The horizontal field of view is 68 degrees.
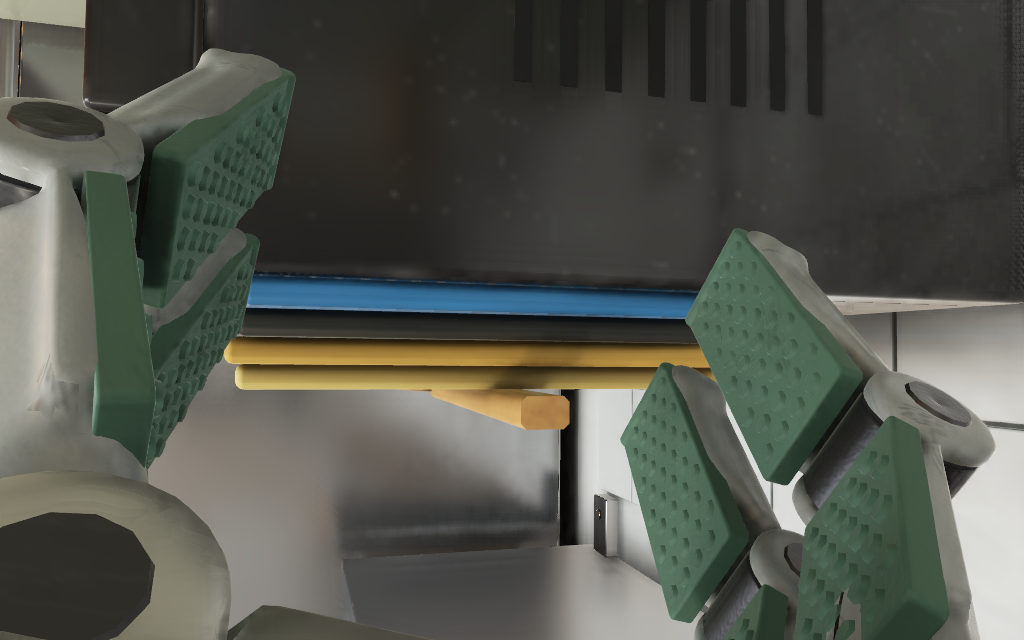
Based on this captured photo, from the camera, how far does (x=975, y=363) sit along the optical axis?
0.343 m

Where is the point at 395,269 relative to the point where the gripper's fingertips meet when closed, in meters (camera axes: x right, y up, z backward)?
(-0.030, 0.014, -0.107)

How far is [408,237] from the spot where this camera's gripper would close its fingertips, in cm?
11.3

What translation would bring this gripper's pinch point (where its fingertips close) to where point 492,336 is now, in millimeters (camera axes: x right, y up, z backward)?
(-1, -7, -131)

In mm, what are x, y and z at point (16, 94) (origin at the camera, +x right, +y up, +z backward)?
(-458, 208, -705)

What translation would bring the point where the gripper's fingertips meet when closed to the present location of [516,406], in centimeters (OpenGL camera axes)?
(0.7, -2.9, -11.5)

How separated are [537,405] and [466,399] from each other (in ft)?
0.276

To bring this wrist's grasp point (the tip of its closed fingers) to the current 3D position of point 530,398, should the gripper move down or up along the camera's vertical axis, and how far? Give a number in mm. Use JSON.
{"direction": "down", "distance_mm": 26}

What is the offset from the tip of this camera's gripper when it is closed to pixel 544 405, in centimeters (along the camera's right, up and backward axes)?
(1.6, -2.8, -11.2)

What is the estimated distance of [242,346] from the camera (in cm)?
24.7

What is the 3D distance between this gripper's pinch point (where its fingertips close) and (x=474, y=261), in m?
0.115

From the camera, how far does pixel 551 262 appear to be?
0.249 metres

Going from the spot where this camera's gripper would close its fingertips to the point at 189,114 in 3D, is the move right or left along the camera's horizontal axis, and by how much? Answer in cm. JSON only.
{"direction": "left", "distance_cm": 3.2}

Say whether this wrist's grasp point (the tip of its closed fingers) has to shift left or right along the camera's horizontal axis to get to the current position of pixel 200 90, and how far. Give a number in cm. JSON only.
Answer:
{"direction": "left", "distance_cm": 3.4}

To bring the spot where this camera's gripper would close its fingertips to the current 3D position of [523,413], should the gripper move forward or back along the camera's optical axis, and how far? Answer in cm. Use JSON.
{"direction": "forward", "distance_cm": 11.0}

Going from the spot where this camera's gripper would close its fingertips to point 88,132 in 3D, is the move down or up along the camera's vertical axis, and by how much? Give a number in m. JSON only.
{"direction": "up", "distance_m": 0.017}

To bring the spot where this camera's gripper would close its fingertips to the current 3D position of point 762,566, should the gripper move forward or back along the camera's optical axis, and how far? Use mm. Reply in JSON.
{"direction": "back", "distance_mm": 23}

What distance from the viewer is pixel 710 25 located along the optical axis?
10.60 inches
